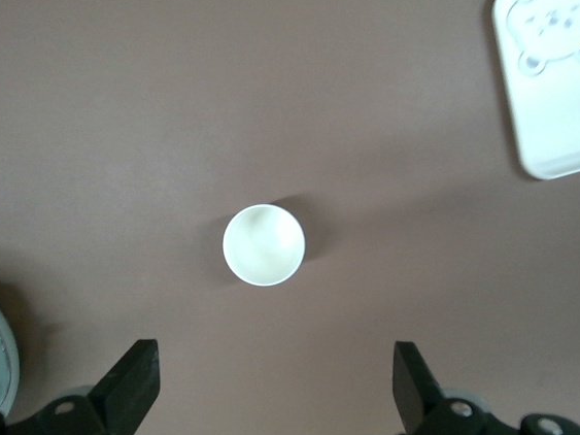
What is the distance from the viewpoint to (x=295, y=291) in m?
0.468

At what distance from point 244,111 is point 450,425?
39.0cm

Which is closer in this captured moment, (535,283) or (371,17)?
(371,17)

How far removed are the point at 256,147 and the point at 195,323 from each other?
21.6 cm

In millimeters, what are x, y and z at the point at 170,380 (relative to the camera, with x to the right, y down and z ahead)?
(-143, 195, 482)

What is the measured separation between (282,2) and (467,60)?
213 millimetres

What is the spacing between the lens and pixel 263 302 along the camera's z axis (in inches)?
18.48

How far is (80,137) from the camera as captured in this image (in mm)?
442

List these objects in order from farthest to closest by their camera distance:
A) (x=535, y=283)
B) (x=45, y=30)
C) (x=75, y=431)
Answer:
1. (x=535, y=283)
2. (x=45, y=30)
3. (x=75, y=431)

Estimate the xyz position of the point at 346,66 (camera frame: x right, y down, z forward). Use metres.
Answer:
(0.062, -0.166, 0.434)

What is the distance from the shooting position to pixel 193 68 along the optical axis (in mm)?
433

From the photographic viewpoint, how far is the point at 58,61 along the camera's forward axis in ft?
1.414

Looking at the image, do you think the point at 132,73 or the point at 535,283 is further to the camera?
the point at 535,283

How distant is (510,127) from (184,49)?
37.3 centimetres

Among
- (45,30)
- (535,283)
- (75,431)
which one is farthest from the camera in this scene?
(535,283)

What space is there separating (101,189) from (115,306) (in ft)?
0.448

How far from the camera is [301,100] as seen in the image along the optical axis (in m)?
0.439

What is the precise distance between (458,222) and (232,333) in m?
0.296

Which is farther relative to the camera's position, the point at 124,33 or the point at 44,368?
the point at 44,368

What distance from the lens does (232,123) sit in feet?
1.448

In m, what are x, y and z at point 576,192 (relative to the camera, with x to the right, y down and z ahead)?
(0.336, -0.030, 0.455)

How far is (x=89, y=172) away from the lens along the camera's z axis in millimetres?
447

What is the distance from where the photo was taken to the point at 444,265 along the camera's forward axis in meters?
0.465
